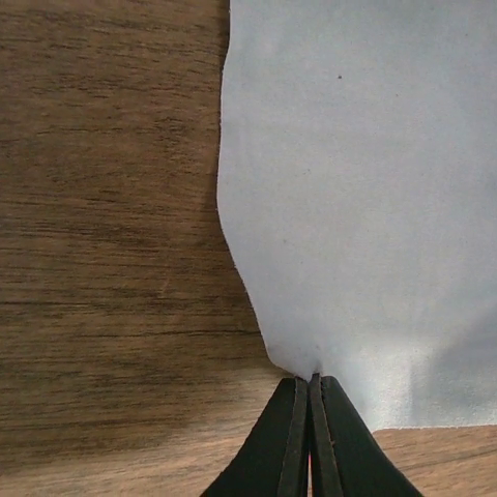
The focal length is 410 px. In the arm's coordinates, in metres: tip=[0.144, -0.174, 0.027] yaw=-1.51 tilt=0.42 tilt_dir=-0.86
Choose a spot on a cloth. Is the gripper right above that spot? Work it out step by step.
Cloth: pixel (432, 249)
Going straight down, the gripper lands at: (287, 366)
Gap right in the image ≈ 0.047 m
Gap up in the image ≈ 0.029 m
Image right, in the arm's axes = (cos(yaw), sin(yaw)) = (cos(-1.51), sin(-1.51)) = (0.061, -0.998)
Image up, in the arm's axes = (-sin(yaw), cos(yaw)) = (0.998, 0.061)
Move = gap right × image right + gap up × image up = 0.047 × (0.061, -0.998) + 0.029 × (0.998, 0.061) = (0.032, -0.045) m
Goal = tip + move = (0.144, -0.174) + (0.032, -0.045) = (0.176, -0.219) m
Length of the move = √(0.032² + (-0.045)²) = 0.055 m
Lined up (within 0.02 m)? 0.055 ≥ 0.02, so no
